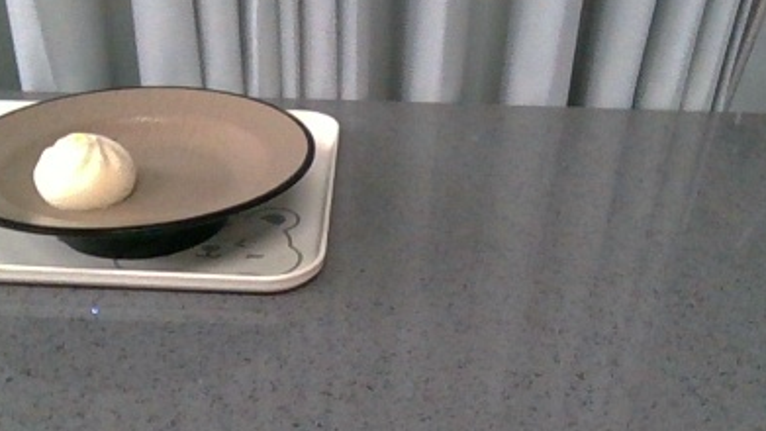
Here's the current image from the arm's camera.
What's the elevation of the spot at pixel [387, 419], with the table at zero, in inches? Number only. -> 0.0
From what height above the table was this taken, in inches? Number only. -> 9.4
